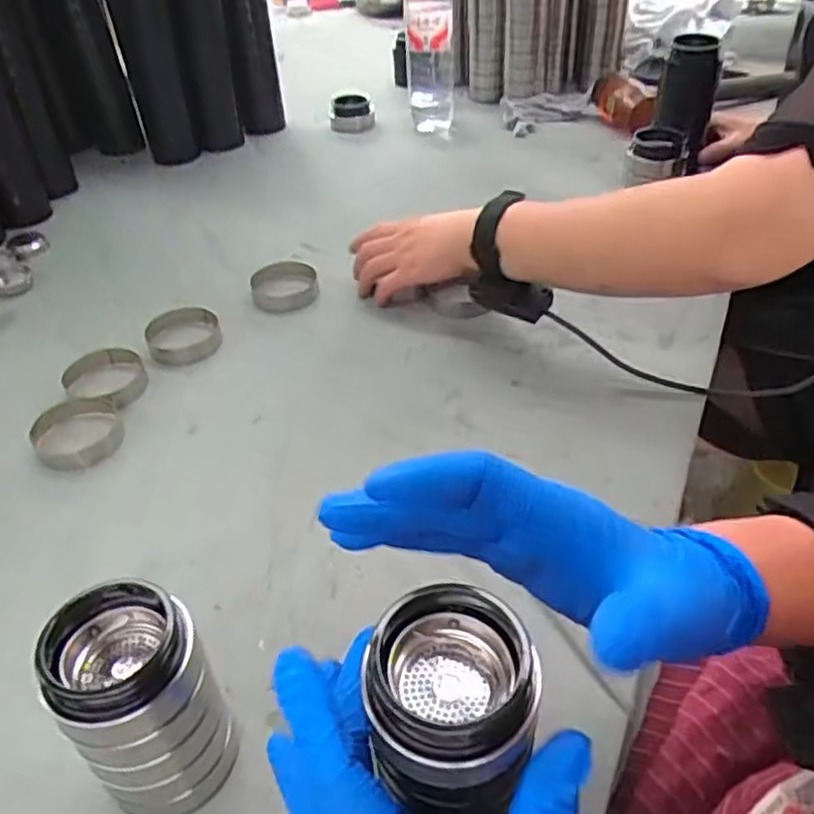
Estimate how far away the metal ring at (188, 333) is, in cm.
65.3
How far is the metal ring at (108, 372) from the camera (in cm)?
60.8
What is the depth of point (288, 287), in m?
0.711
